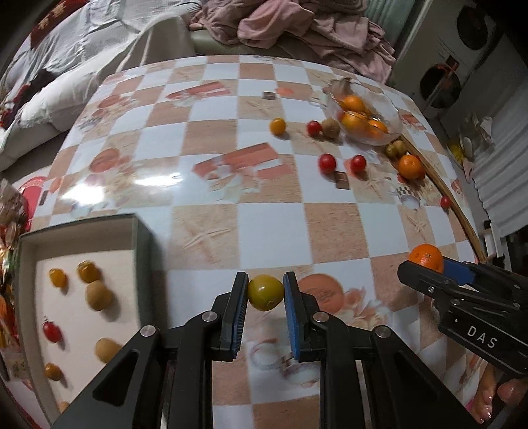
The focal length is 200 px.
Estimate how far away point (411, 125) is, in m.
0.312
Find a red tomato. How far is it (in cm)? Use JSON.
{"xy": [327, 161], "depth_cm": 20.8}
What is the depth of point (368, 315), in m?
0.167
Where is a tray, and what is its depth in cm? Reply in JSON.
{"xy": [116, 242], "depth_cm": 16.0}
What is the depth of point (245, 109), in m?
0.250
